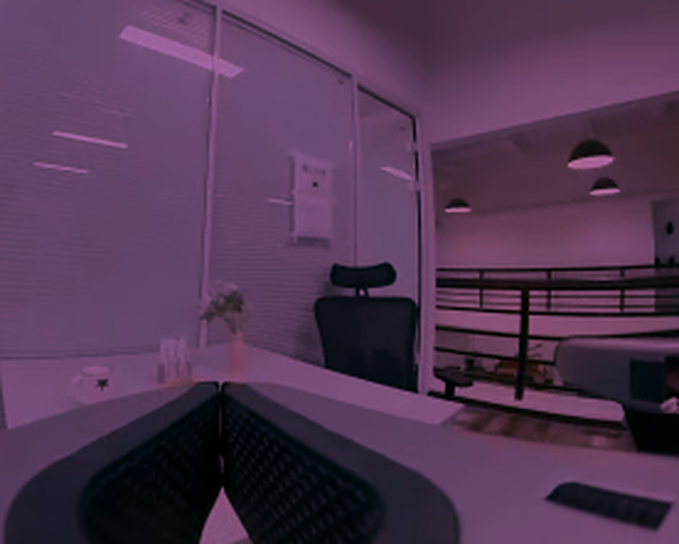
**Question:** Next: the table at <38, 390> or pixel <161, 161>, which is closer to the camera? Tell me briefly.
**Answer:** The closer one is the table at <38, 390>.

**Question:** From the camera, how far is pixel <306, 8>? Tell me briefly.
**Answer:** 1.99 meters from the camera.

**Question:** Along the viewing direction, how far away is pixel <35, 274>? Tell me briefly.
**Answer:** Estimated at 0.97 meters.

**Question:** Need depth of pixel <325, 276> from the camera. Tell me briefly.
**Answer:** I'd estimate 2.15 meters.

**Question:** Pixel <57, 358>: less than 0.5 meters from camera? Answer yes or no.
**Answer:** No.

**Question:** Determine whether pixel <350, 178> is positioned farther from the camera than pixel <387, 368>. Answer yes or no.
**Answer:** Yes.

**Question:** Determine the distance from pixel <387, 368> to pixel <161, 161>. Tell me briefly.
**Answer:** approx 1.41 meters

